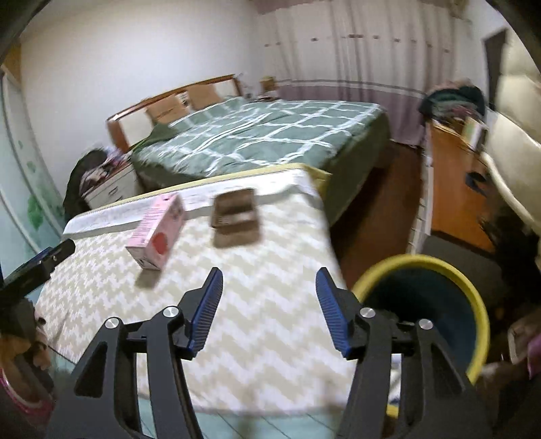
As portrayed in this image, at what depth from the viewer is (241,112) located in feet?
6.21

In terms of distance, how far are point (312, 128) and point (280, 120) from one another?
405mm

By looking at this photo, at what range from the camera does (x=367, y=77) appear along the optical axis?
1.98 m

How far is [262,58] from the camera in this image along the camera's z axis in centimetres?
267.6

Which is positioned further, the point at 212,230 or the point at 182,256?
the point at 212,230

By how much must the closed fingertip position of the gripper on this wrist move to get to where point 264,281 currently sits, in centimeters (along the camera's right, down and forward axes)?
(-0.5, 3.0, 9.4)

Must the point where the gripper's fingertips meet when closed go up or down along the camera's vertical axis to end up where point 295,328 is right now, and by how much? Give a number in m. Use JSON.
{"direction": "down", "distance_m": 0.065}

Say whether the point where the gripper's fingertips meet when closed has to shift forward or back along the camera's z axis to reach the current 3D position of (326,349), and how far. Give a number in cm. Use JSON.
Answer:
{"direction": "forward", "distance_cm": 2.4}

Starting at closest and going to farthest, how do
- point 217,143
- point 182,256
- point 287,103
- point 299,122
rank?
point 182,256 → point 217,143 → point 299,122 → point 287,103

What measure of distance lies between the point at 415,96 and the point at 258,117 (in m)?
1.99

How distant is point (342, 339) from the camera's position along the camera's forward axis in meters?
0.07

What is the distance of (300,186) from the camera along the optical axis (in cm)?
32.7

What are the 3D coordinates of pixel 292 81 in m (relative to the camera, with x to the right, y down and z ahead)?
(0.366, -2.147, 2.670)

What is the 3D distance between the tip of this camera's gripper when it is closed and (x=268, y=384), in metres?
0.10

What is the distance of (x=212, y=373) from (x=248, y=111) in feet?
6.76

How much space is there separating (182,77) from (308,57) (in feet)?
5.80

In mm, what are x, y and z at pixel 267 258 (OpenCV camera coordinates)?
(-1, 45, 247)

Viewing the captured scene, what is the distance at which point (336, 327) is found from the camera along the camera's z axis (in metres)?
0.07

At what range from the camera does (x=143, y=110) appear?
5.780 feet

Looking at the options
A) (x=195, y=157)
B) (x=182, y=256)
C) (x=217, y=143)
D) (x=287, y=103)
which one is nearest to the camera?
(x=182, y=256)

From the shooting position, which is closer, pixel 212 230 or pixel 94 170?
pixel 212 230

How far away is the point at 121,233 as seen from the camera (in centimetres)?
33.4

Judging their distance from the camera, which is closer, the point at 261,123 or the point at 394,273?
the point at 394,273

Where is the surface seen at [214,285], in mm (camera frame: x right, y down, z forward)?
(-28, 33, 100)

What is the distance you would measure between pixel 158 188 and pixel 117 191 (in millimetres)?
590

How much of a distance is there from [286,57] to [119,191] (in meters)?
2.92

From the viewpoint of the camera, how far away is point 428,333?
0.05 meters
